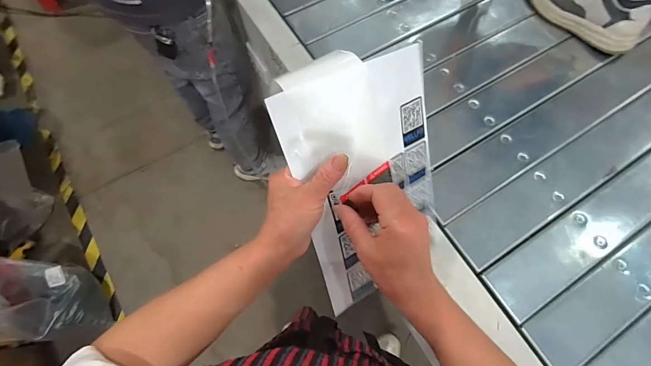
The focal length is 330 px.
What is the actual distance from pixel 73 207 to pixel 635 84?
75.56 inches

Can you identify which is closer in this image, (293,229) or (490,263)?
(293,229)

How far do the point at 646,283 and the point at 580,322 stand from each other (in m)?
0.15

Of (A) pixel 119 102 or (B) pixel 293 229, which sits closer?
(B) pixel 293 229

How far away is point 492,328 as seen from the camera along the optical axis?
1.799 ft

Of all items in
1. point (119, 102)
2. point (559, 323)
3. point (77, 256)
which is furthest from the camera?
point (119, 102)

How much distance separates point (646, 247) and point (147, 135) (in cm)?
164.3

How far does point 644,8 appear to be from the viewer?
0.71 meters

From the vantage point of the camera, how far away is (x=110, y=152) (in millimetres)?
1441

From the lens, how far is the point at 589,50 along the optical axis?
802mm

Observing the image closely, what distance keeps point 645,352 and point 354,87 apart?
2.206 ft

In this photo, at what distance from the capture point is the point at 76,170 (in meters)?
1.44

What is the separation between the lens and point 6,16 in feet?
6.06

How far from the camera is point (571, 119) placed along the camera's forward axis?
0.73 meters

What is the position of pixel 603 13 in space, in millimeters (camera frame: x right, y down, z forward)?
(623, -379, 735)

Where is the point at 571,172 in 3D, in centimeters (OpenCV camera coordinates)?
(50.0, -2.1, 66.7)

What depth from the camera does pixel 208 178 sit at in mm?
1424

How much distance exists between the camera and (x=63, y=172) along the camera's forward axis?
1464 millimetres

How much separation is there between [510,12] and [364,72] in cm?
74.2

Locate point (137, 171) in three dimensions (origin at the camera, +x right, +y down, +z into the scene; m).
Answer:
(-0.815, -0.049, 1.420)

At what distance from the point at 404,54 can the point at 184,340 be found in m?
0.34

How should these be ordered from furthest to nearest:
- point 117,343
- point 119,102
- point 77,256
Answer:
1. point 119,102
2. point 77,256
3. point 117,343
